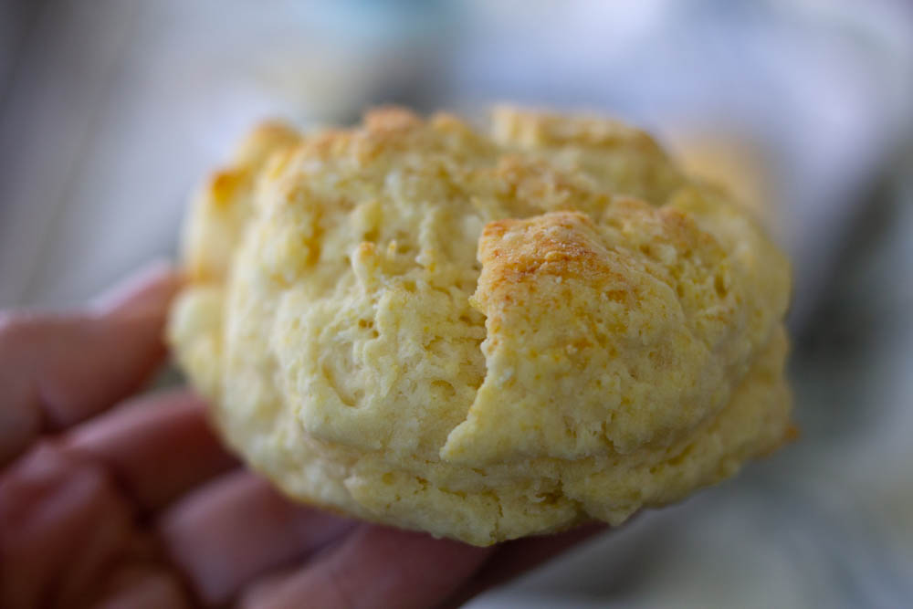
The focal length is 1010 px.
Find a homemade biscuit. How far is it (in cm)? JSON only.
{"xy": [479, 322], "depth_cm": 11.7}
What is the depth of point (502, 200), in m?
0.126
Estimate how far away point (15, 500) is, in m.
0.160
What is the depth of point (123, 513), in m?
0.165
